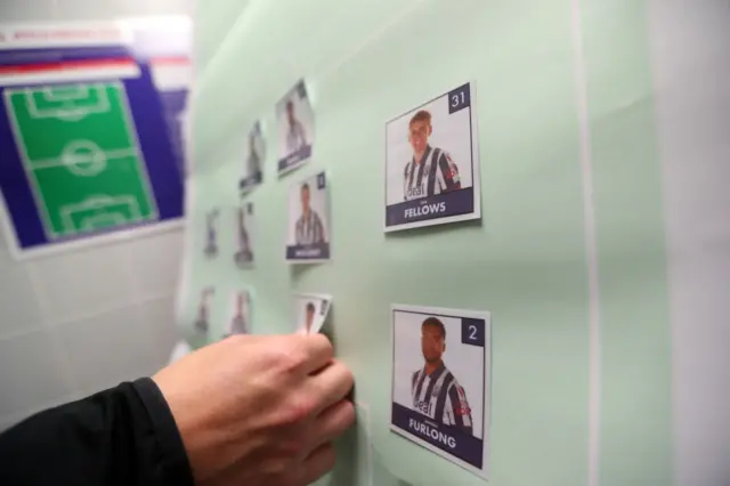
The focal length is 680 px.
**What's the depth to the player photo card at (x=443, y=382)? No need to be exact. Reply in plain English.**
Roughly 383 millimetres from the viewpoint.

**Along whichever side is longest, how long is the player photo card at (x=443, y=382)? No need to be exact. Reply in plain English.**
Maybe 90 millimetres.

